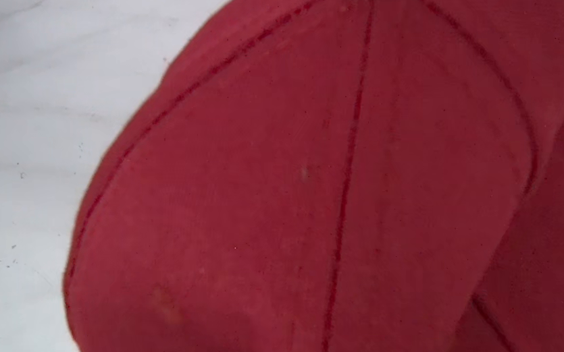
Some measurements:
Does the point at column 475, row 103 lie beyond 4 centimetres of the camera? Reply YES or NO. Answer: YES
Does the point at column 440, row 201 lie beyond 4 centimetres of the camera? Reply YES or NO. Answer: YES
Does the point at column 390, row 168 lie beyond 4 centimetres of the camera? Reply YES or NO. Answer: YES
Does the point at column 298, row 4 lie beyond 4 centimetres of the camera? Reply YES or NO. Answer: YES
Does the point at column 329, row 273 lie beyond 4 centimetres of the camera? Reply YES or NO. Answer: YES
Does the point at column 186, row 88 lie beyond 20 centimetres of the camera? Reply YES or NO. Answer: NO
